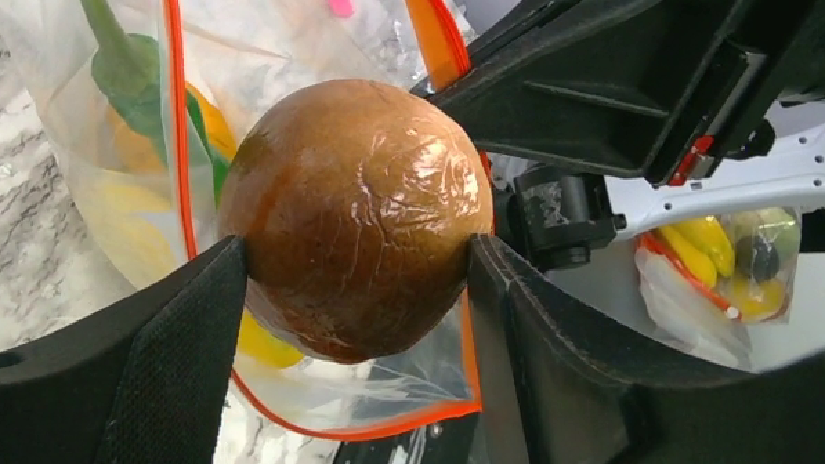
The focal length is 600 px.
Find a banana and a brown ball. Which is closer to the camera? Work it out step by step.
Banana: pixel (715, 249), depth ≈ 84.2 cm
Brown ball: pixel (357, 200), depth ≈ 12.8 cm
Depths: 12.8 < 84.2
Closer: brown ball
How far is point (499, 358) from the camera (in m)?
0.106
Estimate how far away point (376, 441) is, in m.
0.437
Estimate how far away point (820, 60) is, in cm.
19.0
